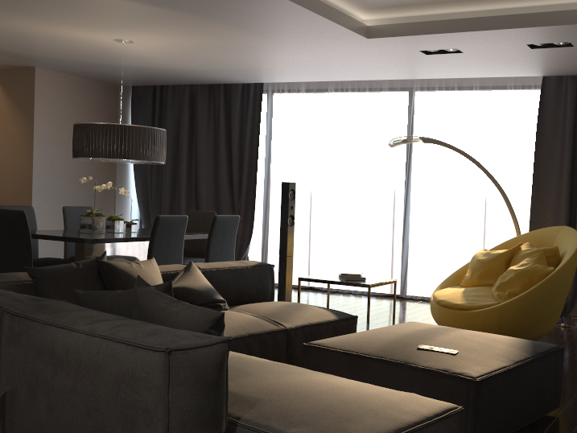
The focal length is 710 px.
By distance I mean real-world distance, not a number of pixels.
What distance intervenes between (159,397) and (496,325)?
11.3 ft

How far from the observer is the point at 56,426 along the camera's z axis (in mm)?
2557

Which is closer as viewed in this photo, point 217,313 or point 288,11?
point 217,313

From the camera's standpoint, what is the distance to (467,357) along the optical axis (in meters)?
3.36

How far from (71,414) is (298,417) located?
766 millimetres

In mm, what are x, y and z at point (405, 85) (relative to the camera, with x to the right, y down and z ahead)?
(1380, -1536, 8222)

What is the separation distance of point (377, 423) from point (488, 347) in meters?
1.39

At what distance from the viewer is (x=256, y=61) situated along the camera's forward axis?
23.8 feet

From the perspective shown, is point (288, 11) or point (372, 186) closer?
point (288, 11)

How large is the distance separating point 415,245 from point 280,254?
303 centimetres

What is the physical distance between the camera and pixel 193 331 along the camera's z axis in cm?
267

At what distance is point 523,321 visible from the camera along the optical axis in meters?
5.05

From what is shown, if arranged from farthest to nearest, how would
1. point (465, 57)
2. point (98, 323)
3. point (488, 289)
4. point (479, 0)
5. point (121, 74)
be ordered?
point (121, 74)
point (465, 57)
point (488, 289)
point (479, 0)
point (98, 323)

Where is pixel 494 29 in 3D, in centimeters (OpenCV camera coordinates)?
(158, -144, 529)

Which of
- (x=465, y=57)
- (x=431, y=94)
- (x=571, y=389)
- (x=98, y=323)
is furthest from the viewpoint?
(x=431, y=94)

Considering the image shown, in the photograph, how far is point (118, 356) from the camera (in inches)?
94.4

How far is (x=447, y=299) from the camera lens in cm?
559

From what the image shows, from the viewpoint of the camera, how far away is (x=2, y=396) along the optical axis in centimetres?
287

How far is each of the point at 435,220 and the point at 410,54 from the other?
7.65 feet

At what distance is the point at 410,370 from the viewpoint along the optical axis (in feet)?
10.9

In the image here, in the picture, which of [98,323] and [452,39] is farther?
[452,39]

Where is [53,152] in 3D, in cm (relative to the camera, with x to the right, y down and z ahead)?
(-273, -75, 874)

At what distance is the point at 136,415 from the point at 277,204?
6.75m
